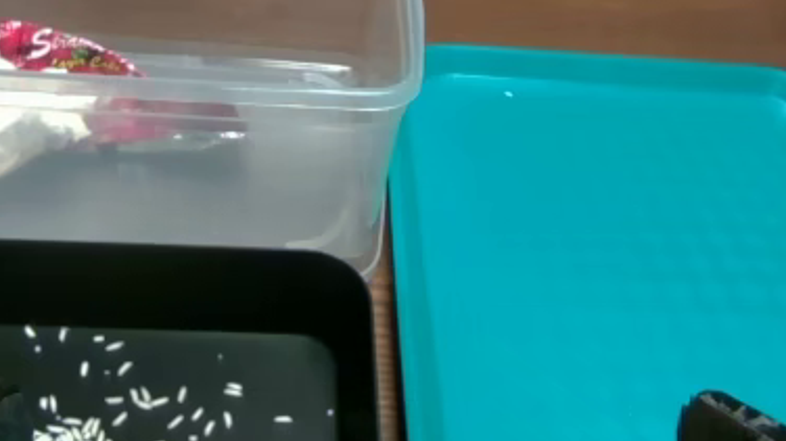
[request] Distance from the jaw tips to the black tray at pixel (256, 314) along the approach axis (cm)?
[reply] 14.8cm.
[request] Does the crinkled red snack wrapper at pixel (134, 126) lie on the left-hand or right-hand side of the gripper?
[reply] Left.
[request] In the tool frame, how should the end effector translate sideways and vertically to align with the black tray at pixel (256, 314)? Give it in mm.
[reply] Left: 40mm, then down: 95mm.
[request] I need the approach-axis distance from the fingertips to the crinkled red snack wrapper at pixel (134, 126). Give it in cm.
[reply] 16.0cm.
